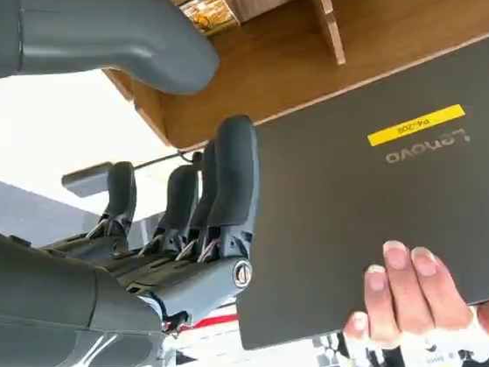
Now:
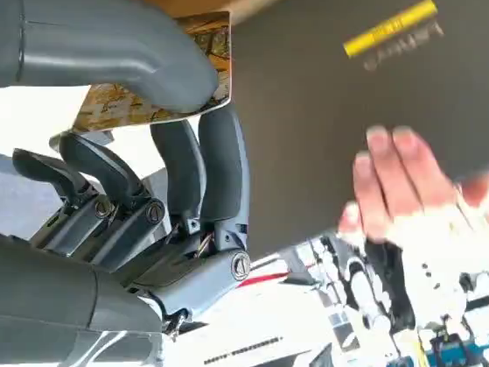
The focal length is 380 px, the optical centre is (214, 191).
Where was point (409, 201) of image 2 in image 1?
[422, 320]
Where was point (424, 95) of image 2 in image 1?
[445, 201]
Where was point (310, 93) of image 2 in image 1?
[329, 176]
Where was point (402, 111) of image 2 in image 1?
[421, 215]
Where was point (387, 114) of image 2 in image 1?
[406, 214]
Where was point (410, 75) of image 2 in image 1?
[432, 178]
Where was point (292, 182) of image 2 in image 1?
[301, 269]
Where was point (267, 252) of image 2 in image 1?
[268, 340]
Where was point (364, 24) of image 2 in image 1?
[390, 114]
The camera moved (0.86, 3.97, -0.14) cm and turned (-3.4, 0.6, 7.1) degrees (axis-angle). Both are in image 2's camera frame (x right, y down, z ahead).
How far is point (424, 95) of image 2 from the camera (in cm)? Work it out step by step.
Match in image 1: (445, 201)
Lens distortion: small
Without the rotation = (445, 201) rotated by (3.4, -0.6, -7.1) degrees = (438, 150)
Disparity in y = 150 - 95 = 55 px
Pixels from centre = 150 - 191 = -41 px
Depth = (focal length * move down - pixels from centre * move ahead) / disparity = (380 * 3.97 - (-41) * (-0.14)) / 55 = (1508.6 - 5.74) / 55 = 1502.86 / 55 = 27.3 cm
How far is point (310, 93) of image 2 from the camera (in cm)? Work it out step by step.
Match in image 1: (329, 176)
Lens distortion: small
Without the rotation = (329, 176) rotated by (3.4, -0.6, -7.1) degrees = (321, 140)
Disparity in y = 140 - 93 = 47 px
Pixels from centre = 140 - 191 = -51 px
Depth = (focal length * move down - pixels from centre * move ahead) / disparity = (380 * 3.97 - (-51) * (-0.14)) / 47 = (1508.6 - 7.14) / 47 = 1501.46 / 47 = 31.9 cm
